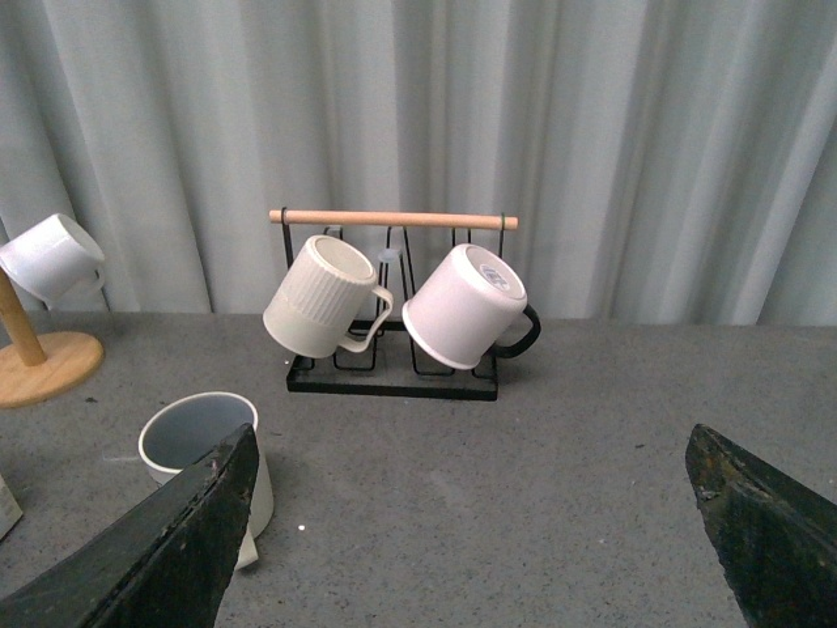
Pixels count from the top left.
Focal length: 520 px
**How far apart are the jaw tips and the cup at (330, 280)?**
approx. 38.5 cm

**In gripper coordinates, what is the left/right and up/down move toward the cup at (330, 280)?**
left 9.0 cm; down 13.5 cm

